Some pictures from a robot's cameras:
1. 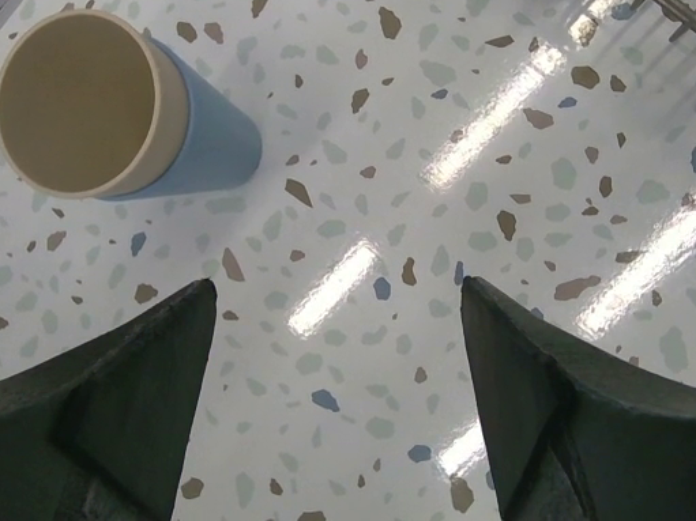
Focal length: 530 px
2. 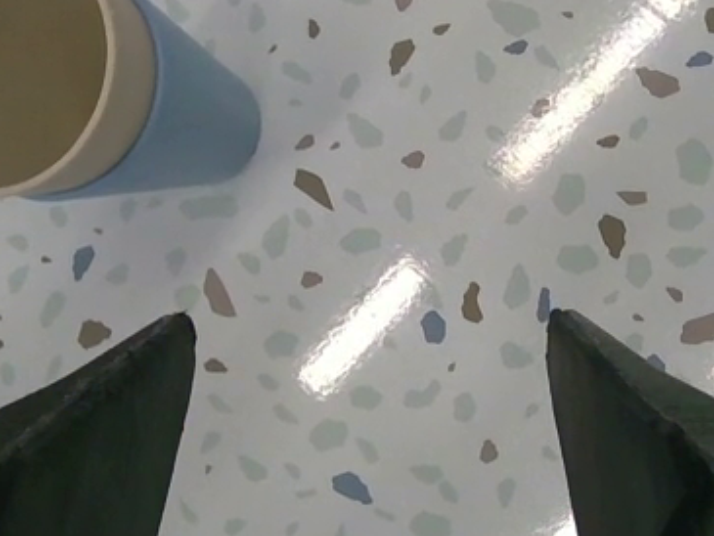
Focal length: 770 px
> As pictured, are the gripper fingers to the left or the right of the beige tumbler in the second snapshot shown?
right
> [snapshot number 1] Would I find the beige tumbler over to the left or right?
left
